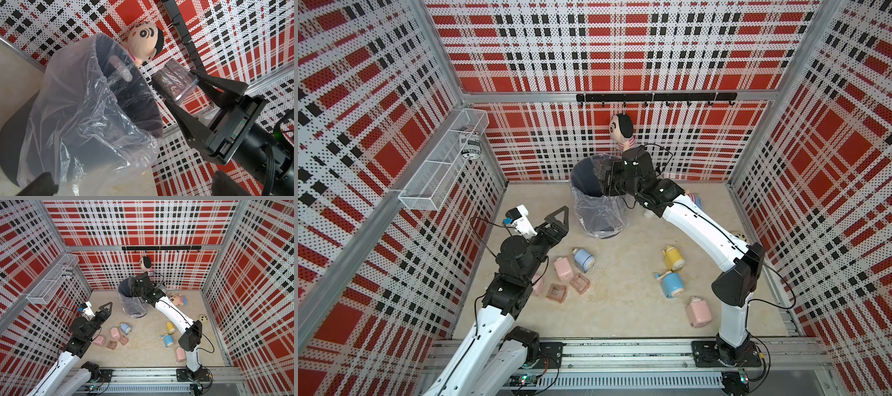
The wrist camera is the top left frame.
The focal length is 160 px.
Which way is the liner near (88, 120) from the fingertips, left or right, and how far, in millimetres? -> Left: 53 mm
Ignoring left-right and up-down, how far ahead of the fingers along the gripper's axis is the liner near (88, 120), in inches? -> Around 3.9 in
